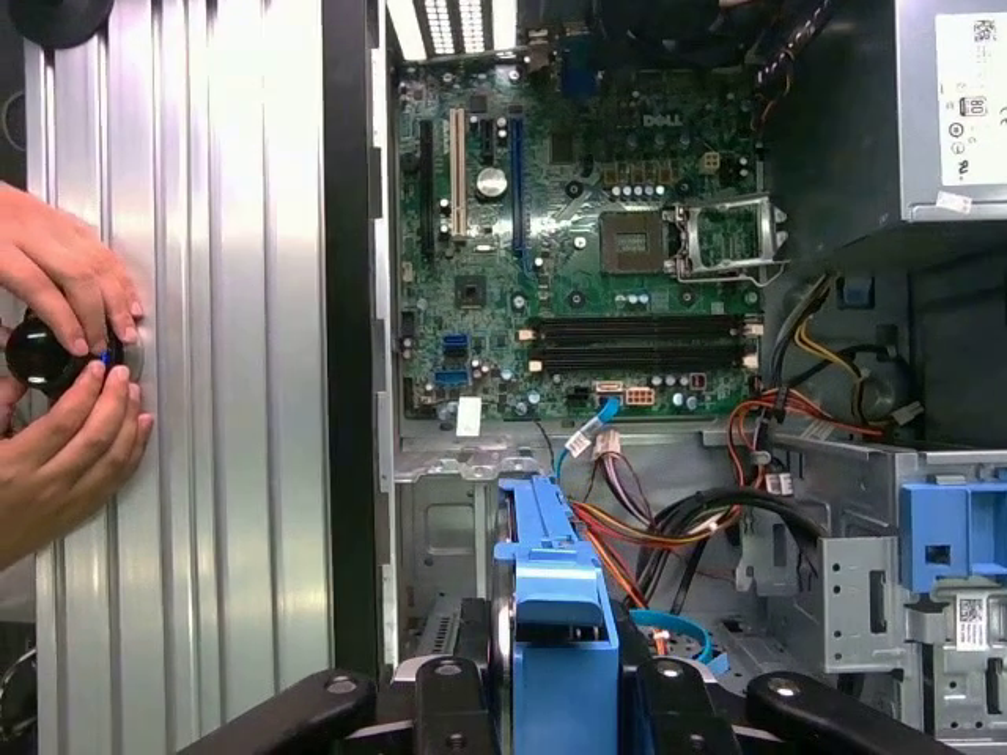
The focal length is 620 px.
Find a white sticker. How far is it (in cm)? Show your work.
Position in the image: (970, 606)
Opposite edges: (971, 593), (971, 650)
Span in the image = 650 - 593 = 57 px
Real span ≈ 2.5 cm
Depth = focal length * real span / span in the image = 620 * 2.5 / 57 = 27.2 cm
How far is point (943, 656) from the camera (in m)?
0.273
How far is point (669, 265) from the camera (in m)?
0.419
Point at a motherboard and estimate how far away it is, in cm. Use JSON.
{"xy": [589, 224], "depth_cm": 42.2}
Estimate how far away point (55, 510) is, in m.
0.407
